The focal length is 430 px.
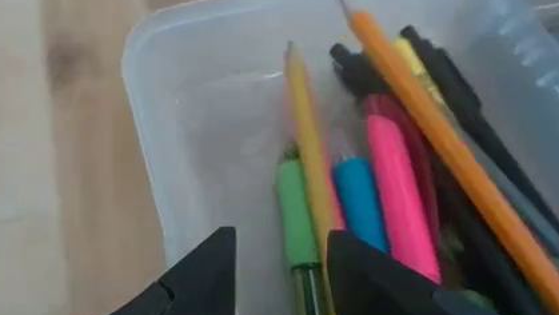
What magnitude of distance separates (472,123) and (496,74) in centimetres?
4.3

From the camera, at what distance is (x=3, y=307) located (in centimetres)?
11.8

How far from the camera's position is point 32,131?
0.143 m

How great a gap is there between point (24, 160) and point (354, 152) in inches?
4.55

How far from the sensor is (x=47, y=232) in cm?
12.9

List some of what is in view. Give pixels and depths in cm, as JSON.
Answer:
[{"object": "orange pencil", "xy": [460, 155], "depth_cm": 14.4}]

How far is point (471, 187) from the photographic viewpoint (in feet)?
0.467

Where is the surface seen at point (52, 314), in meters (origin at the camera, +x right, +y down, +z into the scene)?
(-0.066, 0.046, 0.119)

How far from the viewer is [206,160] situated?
0.502 ft

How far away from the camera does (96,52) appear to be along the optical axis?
162 millimetres

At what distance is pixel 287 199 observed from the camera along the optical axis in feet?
0.471

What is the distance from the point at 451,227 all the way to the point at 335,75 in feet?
0.239

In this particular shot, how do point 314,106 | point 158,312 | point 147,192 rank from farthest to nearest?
point 314,106
point 147,192
point 158,312

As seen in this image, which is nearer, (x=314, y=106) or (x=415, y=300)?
(x=415, y=300)

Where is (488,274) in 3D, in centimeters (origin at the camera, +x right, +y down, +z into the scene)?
(6.3, 3.6, 13.6)

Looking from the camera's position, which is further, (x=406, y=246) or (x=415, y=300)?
(x=406, y=246)

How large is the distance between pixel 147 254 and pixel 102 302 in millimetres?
19

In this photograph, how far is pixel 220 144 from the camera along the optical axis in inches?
6.19
